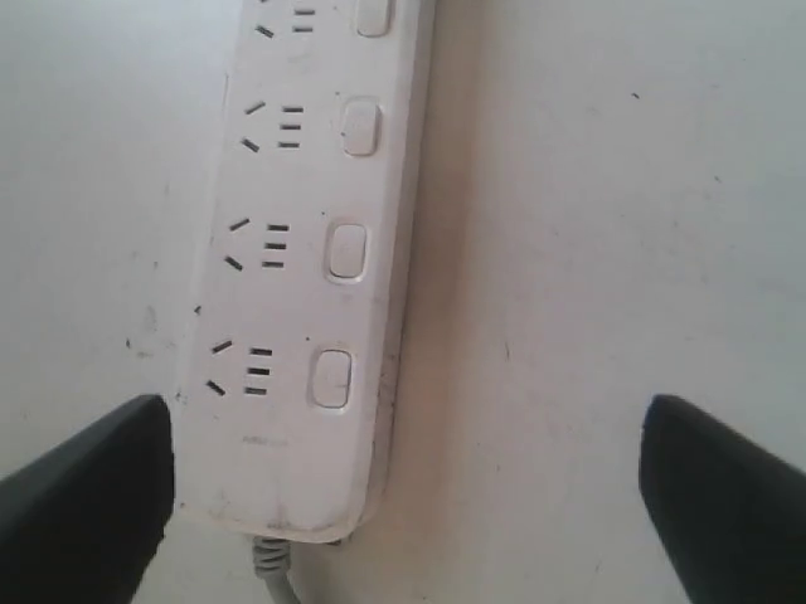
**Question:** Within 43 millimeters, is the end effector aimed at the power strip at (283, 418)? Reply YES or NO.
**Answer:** NO

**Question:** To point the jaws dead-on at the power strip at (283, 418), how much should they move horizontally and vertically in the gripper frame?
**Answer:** left 39 millimeters and down 40 millimeters

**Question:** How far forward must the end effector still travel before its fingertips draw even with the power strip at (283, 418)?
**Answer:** 67 millimeters

